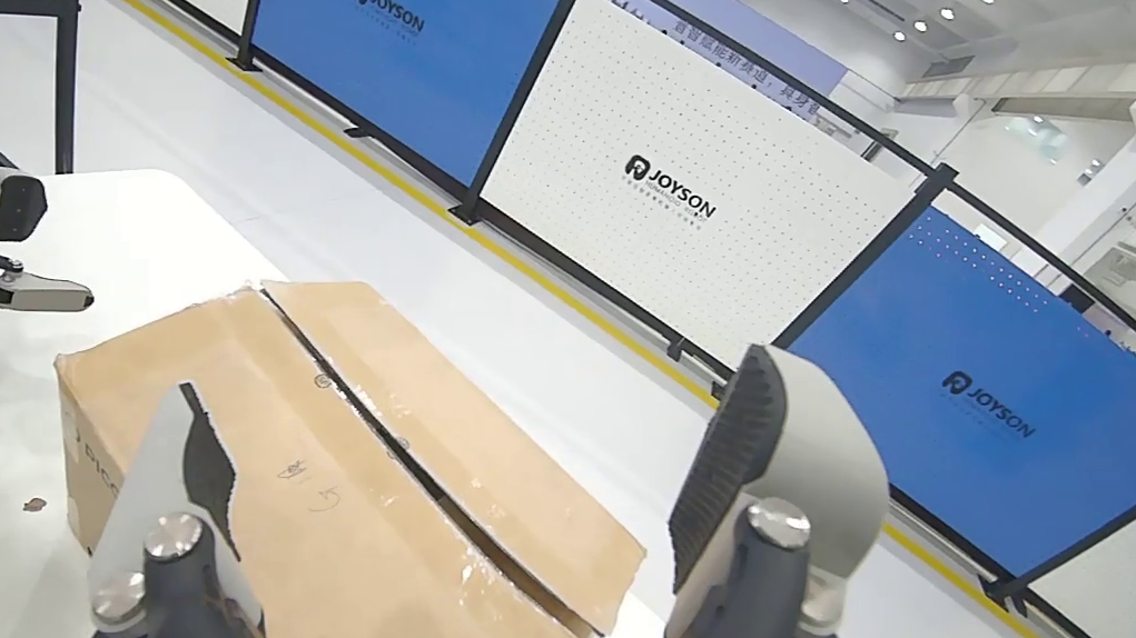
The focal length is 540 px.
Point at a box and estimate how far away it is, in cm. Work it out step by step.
Location: (413, 548)
Edges: (102, 344), (599, 634)
Span in the image = sqrt((599 - 102)^2 + (634 - 344)^2) = 575 px
Actual span ≈ 31.4 cm
Distance = focal length * actual span / span in the image = 540 * 31.4 / 575 = 29.5 cm
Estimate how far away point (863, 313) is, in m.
2.06
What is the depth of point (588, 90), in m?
2.19
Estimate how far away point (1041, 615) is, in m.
2.11
